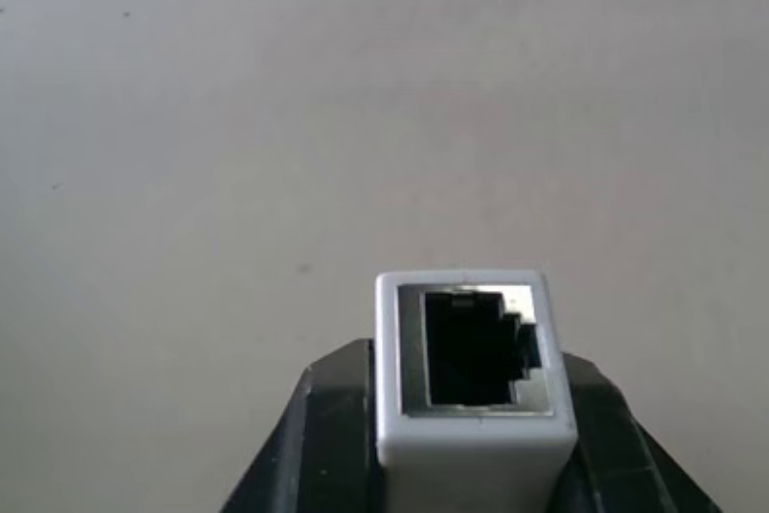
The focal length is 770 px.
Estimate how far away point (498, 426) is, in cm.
6.9
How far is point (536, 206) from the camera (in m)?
0.15
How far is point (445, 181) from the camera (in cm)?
15.3
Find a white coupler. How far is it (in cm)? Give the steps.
Position in the image: (467, 422)
Endpoints: (376, 431), (576, 424)
Apparent size = sqrt((576 - 376)^2 + (431 - 424)^2) = 200 px
Actual size ≈ 1.8 cm
Distance = focal length * actual size / apparent size = 770 * 1.8 / 200 = 6.9 cm
